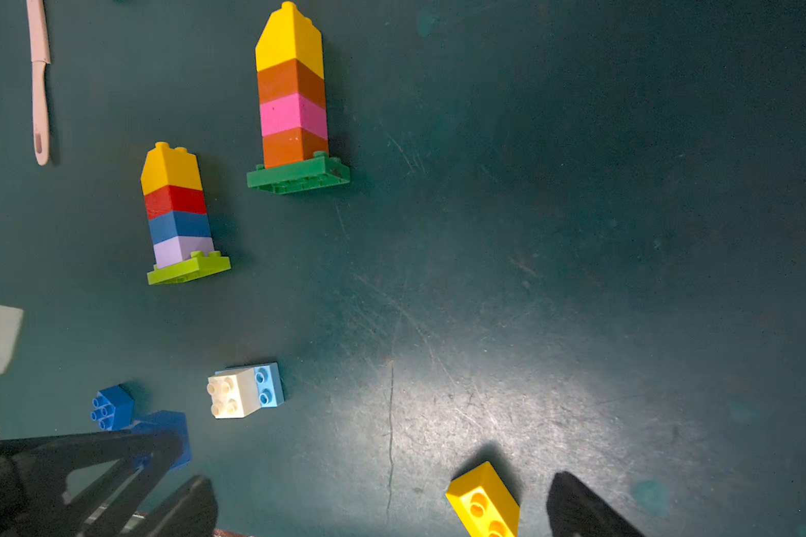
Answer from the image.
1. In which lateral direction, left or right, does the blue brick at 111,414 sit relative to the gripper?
Left
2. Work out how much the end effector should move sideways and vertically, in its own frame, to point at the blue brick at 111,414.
Left: 28.0 centimetres, down: 17.4 centimetres
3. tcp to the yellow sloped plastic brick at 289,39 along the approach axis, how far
~19.4 centimetres
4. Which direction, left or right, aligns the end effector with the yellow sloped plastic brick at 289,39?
Left
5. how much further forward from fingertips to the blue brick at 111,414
~21.1 centimetres
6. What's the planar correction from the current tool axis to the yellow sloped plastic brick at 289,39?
Left: 5.4 centimetres, up: 12.8 centimetres
